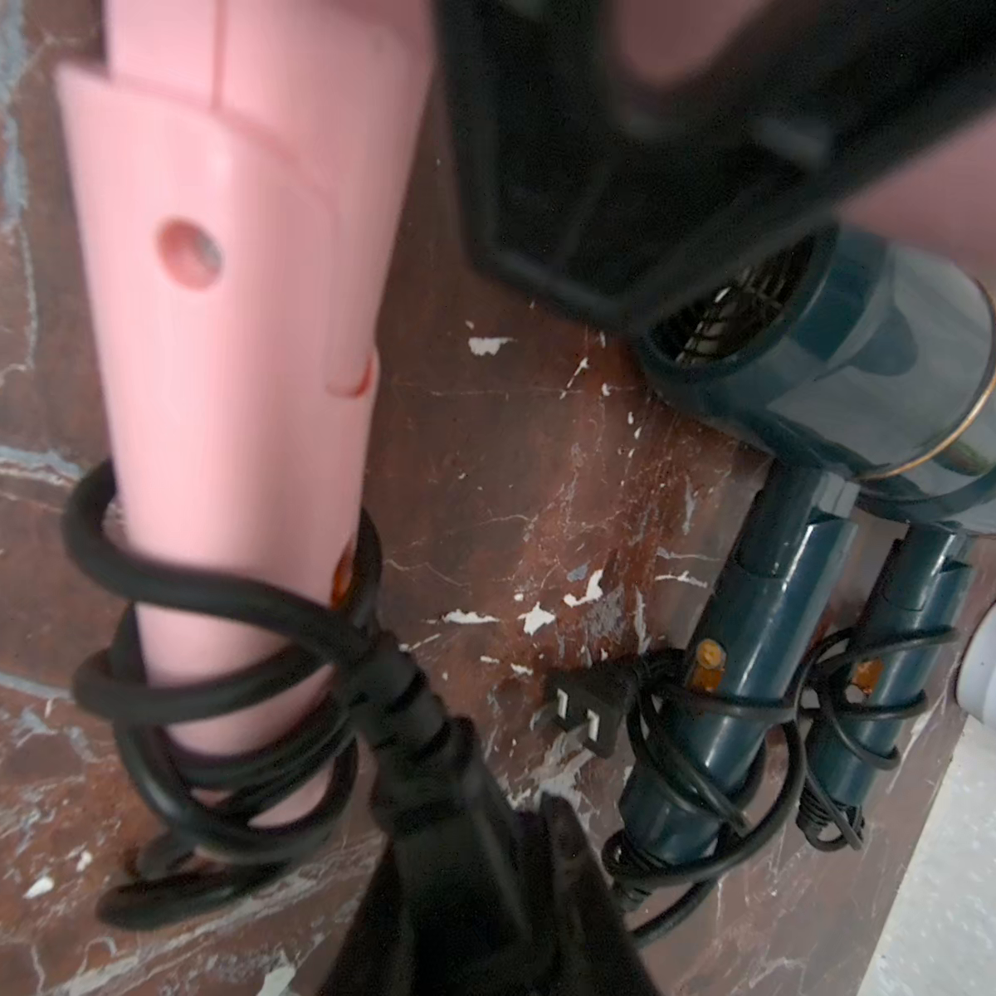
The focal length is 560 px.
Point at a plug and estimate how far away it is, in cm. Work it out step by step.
Pixel: (595, 693)
Endpoints: (552, 719), (633, 705)
Size in the image = √((633 − 552)² + (719 − 705)²) = 82 px
Physical size ≈ 2.7 cm
Distance = focal length × physical size ÷ size in the image = 560 × 2.7 ÷ 82 = 18.4 cm
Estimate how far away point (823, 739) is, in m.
0.274
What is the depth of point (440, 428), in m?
0.145
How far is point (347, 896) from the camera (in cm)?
17.0
